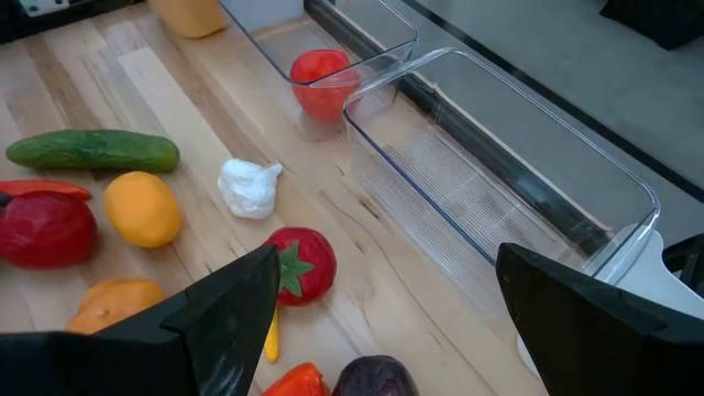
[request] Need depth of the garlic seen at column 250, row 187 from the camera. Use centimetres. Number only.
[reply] 32.8
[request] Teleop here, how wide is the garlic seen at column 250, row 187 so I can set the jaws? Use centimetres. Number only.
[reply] 5.9
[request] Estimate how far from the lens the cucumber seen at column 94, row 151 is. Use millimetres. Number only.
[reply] 355
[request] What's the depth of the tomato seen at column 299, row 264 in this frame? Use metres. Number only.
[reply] 0.275
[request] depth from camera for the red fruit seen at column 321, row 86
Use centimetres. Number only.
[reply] 32.9
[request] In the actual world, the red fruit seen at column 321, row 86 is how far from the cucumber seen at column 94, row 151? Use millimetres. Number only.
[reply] 240
